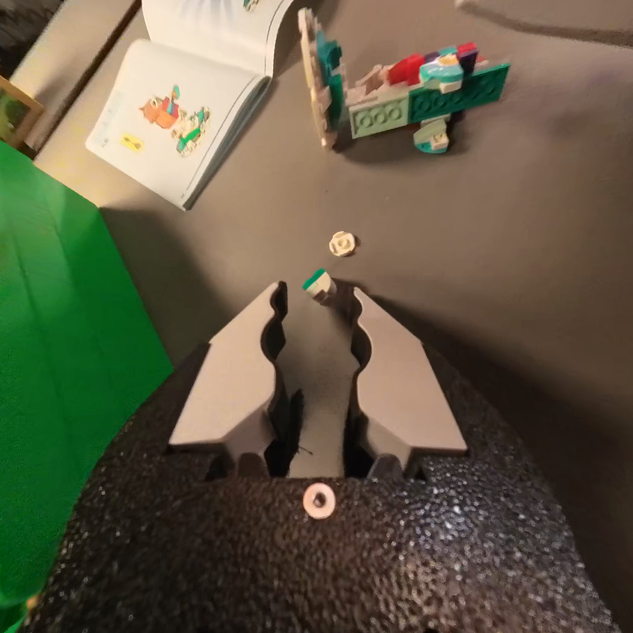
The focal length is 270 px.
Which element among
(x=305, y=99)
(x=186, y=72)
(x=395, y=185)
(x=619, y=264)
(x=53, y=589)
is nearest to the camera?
(x=53, y=589)

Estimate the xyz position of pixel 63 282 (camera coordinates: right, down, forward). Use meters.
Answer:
(-0.142, -0.019, 0.149)

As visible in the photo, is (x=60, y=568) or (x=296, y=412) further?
(x=296, y=412)

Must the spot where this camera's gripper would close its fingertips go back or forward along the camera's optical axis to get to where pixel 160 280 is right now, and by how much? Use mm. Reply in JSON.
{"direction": "forward", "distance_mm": 57}

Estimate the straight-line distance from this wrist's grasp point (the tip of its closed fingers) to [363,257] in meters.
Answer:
0.04

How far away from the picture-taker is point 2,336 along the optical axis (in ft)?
0.33

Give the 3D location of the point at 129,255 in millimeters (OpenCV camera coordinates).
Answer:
(-159, -52, 225)

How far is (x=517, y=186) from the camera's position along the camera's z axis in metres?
0.14

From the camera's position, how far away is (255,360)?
0.09 metres

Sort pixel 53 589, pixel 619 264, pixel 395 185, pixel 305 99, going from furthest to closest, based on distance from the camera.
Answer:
pixel 305 99 → pixel 395 185 → pixel 619 264 → pixel 53 589

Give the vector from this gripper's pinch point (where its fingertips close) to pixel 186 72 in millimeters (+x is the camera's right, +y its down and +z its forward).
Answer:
(-114, -199, 81)

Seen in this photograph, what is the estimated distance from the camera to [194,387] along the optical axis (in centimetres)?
7.7

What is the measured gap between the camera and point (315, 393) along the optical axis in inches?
6.10

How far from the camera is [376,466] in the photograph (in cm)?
5.9

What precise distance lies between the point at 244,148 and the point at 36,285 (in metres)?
0.16

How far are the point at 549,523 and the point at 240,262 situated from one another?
18.7cm

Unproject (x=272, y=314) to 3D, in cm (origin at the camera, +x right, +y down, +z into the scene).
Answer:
(-1.8, -0.1, 10.8)

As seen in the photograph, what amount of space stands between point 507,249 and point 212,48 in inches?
11.49

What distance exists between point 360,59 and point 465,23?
0.222 ft

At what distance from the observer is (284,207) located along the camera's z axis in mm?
187

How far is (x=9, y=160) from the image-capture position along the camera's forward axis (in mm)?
179

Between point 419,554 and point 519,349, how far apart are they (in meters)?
0.12

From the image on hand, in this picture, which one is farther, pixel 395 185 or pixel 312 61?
pixel 395 185

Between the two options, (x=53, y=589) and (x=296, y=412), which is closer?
(x=53, y=589)

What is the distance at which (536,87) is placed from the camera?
0.15 meters

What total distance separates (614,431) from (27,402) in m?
0.23

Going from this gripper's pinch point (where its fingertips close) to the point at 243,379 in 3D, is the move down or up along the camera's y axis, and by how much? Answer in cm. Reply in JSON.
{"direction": "down", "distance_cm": 3.4}
